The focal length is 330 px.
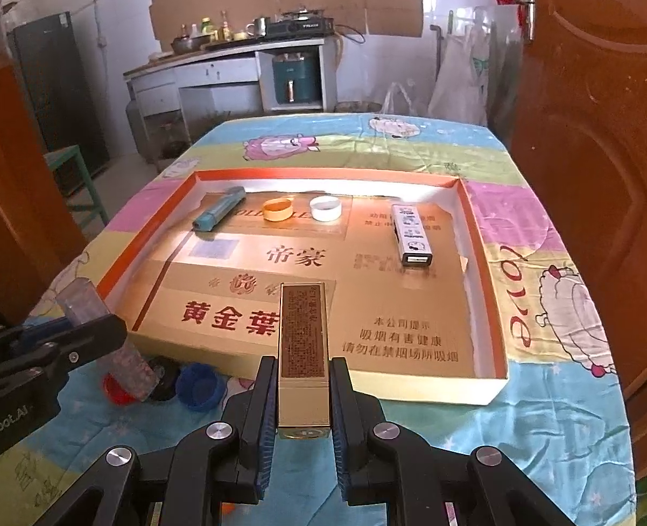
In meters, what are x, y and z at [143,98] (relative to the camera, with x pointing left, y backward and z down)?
(1.067, -1.625, -1.016)

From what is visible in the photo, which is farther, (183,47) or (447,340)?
(183,47)

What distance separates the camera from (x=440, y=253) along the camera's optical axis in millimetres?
272

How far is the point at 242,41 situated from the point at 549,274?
5.568 ft

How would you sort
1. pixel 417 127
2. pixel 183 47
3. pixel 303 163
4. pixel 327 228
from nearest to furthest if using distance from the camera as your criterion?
pixel 327 228 < pixel 303 163 < pixel 417 127 < pixel 183 47

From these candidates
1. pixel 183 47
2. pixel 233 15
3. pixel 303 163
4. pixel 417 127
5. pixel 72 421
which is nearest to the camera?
pixel 72 421

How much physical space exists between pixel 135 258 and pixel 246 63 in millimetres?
1546

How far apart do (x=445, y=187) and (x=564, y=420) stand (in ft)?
0.805

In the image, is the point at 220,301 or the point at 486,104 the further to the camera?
the point at 486,104

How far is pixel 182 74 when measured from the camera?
1.493 metres

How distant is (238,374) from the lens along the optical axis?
0.196 m

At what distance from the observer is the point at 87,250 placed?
12.43 inches

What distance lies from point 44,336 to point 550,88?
1004 millimetres

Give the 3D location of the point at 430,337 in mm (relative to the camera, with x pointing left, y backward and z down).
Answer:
(-73, -214, 50)

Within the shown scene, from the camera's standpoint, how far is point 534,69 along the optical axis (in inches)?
26.52

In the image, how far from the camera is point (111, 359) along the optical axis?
0.153 meters

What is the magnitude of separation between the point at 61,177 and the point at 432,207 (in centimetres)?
274.8

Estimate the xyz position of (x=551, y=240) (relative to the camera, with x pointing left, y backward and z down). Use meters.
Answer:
(-0.242, -0.293, -0.027)

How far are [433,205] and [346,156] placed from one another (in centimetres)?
16.0

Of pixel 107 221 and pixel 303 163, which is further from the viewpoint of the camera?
pixel 107 221

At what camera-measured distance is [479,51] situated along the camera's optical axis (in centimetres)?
105.8

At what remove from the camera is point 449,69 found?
47.90 inches

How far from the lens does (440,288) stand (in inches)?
9.62
